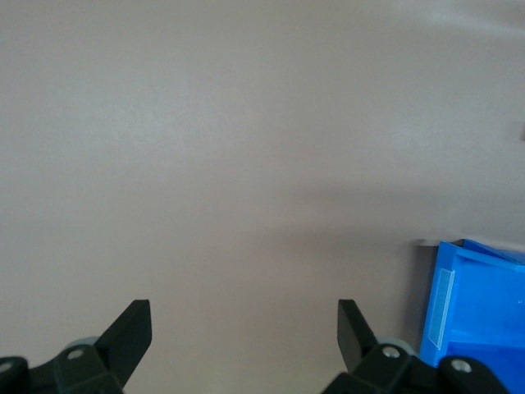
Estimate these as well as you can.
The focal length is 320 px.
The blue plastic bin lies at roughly 65cm from the camera.
